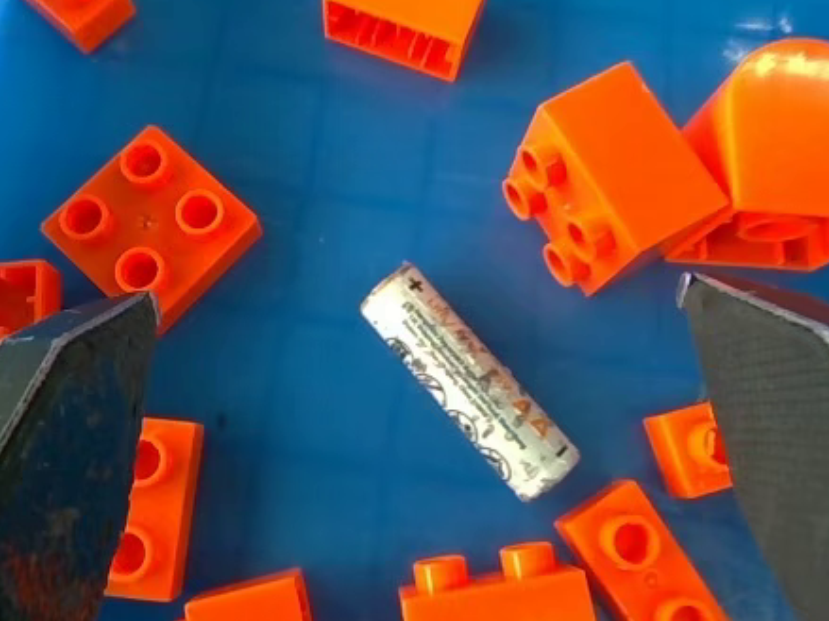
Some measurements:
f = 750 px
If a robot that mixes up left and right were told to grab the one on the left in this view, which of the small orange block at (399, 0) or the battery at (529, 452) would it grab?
the battery
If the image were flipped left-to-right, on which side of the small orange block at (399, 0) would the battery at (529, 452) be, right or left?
left
